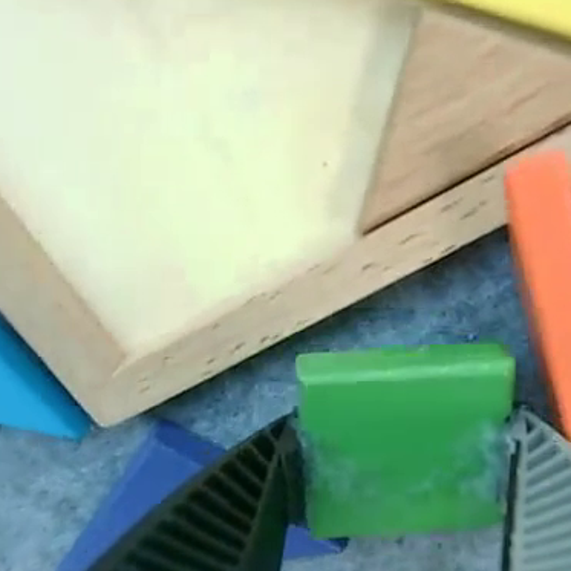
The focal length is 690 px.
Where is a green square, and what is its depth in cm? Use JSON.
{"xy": [398, 423], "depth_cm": 11.7}
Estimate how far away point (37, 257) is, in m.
0.119
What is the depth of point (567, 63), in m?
0.098
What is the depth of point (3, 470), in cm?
14.5
